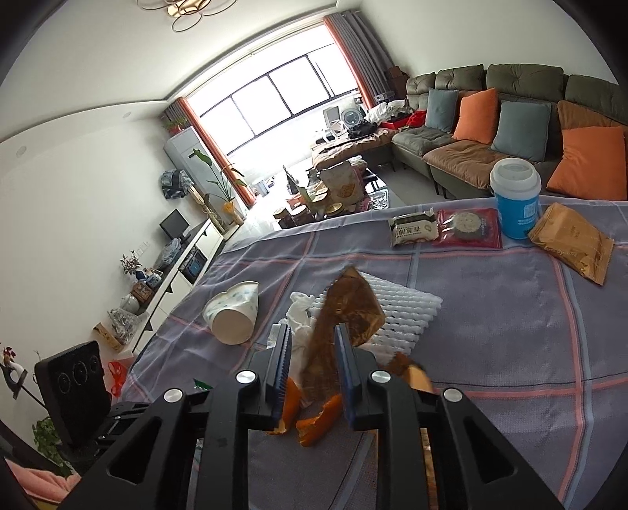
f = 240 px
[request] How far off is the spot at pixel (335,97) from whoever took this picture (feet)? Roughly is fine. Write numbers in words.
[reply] Twelve feet.
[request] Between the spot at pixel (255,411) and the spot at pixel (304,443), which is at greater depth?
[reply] The spot at pixel (304,443).
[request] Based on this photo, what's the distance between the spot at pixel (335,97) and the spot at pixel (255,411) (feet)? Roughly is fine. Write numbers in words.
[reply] Seventeen feet.
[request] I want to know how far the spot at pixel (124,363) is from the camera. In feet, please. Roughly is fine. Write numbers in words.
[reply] Five feet.
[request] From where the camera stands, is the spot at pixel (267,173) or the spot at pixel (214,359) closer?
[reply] The spot at pixel (214,359).
